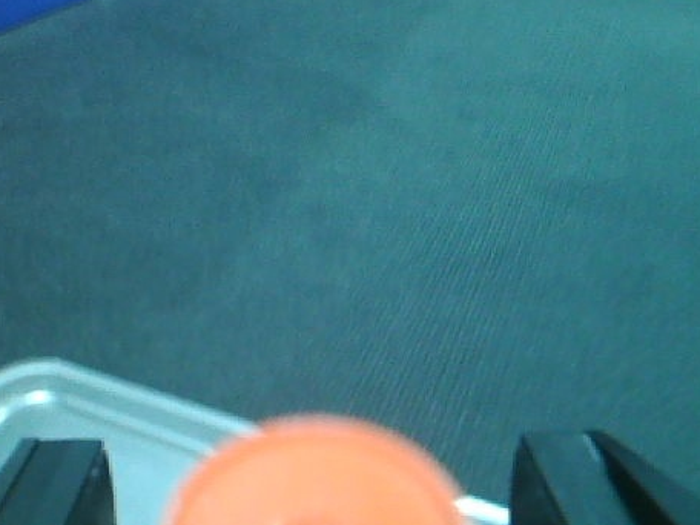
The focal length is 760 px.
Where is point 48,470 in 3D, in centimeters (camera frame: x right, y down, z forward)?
(-4.1, 2.9, 10.2)

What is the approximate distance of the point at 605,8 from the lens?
0.62 meters

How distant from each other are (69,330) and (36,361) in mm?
18

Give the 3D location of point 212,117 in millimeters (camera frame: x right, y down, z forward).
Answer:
(-77, -82, 424)

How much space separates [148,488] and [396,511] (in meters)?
0.12

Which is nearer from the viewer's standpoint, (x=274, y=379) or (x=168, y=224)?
(x=274, y=379)

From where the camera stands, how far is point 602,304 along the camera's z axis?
0.29 m

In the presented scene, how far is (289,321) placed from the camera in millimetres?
276

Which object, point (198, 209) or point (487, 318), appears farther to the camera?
point (198, 209)

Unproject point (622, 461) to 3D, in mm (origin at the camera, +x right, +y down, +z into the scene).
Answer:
(37, 27, 107)

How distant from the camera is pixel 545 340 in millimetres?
276

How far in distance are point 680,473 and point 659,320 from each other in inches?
2.95

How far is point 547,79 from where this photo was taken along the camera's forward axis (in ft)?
1.61

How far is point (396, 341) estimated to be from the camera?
0.886 ft

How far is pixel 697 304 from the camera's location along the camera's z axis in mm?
297

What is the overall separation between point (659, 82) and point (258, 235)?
0.992 ft

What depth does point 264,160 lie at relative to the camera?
38.2 centimetres

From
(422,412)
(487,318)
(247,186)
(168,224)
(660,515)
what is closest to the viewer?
(660,515)

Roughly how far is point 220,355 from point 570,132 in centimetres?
25.6

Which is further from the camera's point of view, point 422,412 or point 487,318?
point 487,318

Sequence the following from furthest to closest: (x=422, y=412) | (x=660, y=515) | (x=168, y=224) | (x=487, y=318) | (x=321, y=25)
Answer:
(x=321, y=25) > (x=168, y=224) > (x=487, y=318) > (x=422, y=412) > (x=660, y=515)

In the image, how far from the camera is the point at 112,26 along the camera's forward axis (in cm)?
54.7

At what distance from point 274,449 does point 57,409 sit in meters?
0.14
